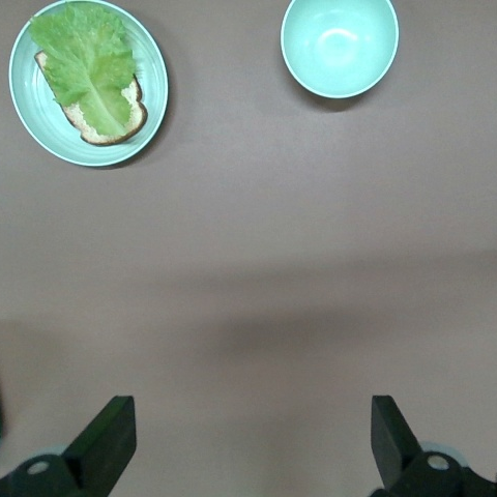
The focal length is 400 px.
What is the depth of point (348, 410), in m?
0.596
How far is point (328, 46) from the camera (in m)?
0.499
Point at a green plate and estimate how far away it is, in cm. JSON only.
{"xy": [157, 87], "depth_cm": 50.8}
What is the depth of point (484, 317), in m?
0.567
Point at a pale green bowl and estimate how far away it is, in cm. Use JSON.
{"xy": [339, 44], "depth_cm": 49.9}
